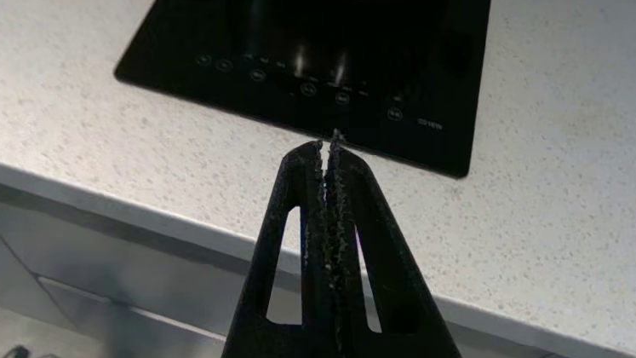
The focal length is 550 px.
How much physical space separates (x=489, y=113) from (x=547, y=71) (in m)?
0.089

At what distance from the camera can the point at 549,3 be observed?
591 millimetres

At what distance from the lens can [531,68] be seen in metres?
0.539

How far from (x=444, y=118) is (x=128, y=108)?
0.891ft

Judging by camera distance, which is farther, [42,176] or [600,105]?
[600,105]

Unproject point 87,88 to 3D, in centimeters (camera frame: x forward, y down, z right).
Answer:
(45.3, -7.8, -19.9)

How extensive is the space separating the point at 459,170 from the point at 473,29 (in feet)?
0.540

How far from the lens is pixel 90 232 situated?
20.45 inches

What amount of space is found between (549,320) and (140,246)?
1.181 feet

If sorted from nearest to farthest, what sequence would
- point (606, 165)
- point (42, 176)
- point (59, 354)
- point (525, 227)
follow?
point (42, 176) → point (525, 227) → point (606, 165) → point (59, 354)

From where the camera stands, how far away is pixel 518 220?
0.451 meters

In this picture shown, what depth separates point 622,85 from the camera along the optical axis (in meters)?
0.544

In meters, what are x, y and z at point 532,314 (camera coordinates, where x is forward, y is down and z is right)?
(0.409, 0.099, 0.155)

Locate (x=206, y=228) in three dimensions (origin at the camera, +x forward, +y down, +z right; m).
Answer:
(0.409, 0.037, -0.086)

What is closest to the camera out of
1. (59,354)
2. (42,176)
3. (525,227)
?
(42,176)

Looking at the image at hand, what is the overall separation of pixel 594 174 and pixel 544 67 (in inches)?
4.71

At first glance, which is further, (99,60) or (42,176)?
(99,60)

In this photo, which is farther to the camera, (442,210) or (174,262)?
(174,262)

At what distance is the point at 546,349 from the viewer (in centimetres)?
42.6

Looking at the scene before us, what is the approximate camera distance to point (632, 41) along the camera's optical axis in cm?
57.6

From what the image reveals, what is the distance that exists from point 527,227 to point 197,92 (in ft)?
0.956

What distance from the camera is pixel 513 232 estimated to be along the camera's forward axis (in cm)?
44.5

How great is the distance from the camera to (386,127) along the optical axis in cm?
47.0
